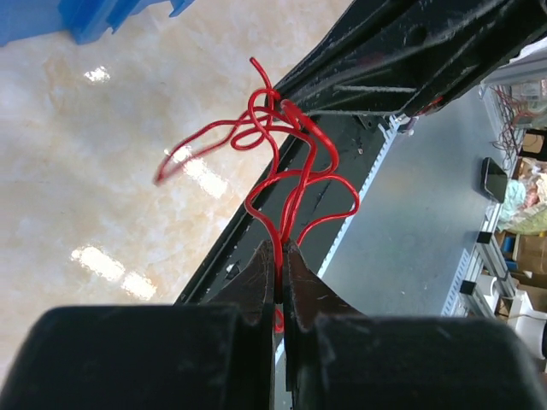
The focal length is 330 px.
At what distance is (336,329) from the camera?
32mm

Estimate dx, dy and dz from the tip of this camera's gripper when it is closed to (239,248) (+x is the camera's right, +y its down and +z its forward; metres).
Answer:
(-0.039, 0.023, 0.182)

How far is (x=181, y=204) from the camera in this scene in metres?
0.291

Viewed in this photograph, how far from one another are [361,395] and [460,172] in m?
0.722

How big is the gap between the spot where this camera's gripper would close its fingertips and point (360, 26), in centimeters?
10.8

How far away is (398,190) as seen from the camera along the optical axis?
50.8 centimetres

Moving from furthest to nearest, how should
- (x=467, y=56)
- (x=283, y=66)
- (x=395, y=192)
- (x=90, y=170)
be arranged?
(x=395, y=192) → (x=283, y=66) → (x=90, y=170) → (x=467, y=56)

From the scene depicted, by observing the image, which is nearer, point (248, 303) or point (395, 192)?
point (248, 303)

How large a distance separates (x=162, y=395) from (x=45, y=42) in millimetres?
271

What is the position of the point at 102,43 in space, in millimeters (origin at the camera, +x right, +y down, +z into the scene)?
(-129, -118, 242)

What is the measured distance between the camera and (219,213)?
315 millimetres

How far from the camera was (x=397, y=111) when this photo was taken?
198 mm

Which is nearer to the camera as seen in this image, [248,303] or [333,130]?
[248,303]

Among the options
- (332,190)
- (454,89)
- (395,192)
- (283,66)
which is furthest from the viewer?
(395,192)

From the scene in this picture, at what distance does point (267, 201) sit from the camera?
0.350 m

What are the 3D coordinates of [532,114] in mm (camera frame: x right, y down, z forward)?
(619, -222, 801)

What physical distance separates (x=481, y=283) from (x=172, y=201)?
0.769 m

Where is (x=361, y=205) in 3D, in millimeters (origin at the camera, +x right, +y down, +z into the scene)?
(113, 0, 450)

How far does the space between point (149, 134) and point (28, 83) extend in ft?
0.272

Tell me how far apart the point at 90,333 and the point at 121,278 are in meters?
0.256

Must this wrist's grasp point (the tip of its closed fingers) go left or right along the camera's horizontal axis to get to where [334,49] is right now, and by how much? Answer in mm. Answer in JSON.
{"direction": "right", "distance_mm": 26}

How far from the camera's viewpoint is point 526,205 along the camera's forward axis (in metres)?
2.475

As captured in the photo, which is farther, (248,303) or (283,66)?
(283,66)

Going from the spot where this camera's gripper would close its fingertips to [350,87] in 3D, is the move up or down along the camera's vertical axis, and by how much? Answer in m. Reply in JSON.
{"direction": "up", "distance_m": 0.080}

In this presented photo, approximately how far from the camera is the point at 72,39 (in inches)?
9.06

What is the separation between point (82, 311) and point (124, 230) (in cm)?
24.8

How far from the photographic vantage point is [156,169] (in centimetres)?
27.4
